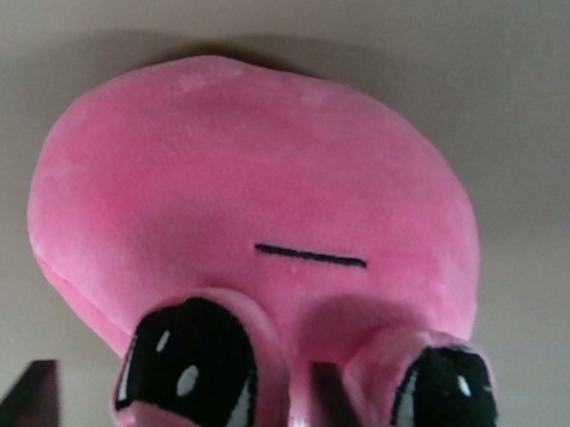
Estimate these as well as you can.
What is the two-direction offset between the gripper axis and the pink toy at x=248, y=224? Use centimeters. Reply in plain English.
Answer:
To center the pink toy at x=248, y=224 on the tool axis, the gripper moves 1.9 centimetres to the right and 5.1 centimetres up.
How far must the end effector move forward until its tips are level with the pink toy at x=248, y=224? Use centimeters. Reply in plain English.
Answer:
Moving straight along its axis, the tool tip reaches the level of the pink toy after 1.6 centimetres.
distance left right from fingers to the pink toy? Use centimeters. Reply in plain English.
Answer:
The sideways correction needed to align the end effector with the pink toy is 1.9 centimetres to the right.
